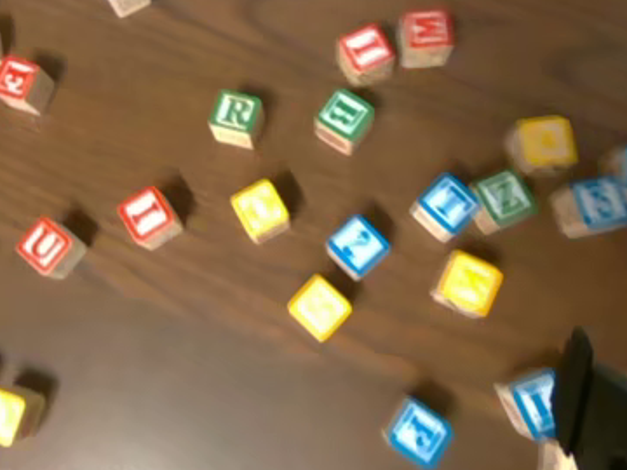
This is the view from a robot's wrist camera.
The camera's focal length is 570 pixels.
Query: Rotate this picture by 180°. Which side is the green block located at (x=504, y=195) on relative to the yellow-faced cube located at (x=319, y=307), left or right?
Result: Left.
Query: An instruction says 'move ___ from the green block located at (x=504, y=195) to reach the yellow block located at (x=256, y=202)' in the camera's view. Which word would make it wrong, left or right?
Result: Right.
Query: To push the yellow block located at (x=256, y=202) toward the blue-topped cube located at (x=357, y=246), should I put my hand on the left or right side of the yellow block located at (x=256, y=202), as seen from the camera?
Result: Left.
